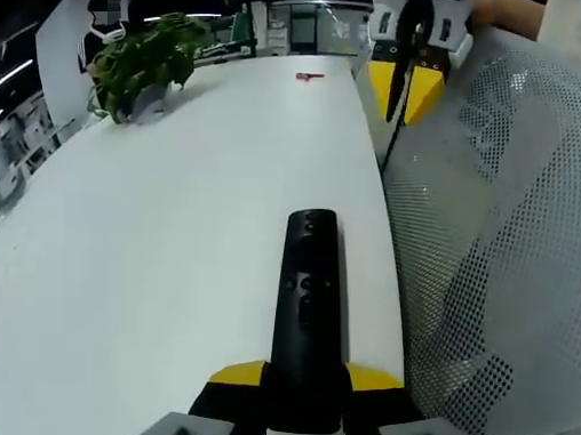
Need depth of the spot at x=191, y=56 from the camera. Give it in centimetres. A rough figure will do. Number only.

54

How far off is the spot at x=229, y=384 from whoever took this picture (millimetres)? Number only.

76

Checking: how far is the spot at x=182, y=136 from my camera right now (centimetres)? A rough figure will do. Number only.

36

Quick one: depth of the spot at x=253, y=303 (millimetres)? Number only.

154

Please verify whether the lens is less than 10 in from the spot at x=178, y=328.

Yes

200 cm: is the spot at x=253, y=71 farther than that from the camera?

No

